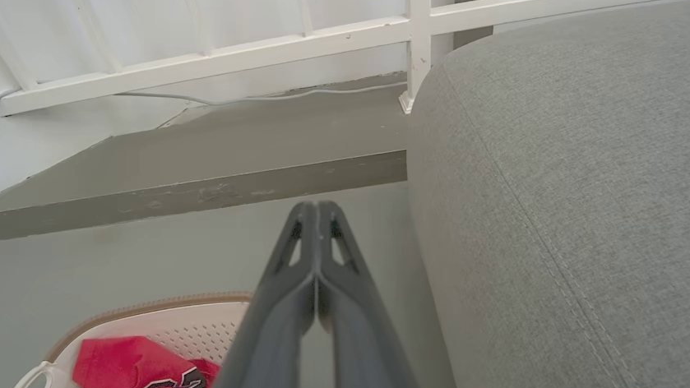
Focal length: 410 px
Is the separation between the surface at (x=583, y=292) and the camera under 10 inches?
Yes
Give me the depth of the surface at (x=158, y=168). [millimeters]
782 millimeters
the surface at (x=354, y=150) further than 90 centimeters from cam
No
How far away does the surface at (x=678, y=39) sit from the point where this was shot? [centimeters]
33.0 centimeters
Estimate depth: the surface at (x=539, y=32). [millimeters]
404 millimeters
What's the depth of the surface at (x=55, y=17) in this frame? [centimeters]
74.9 centimeters
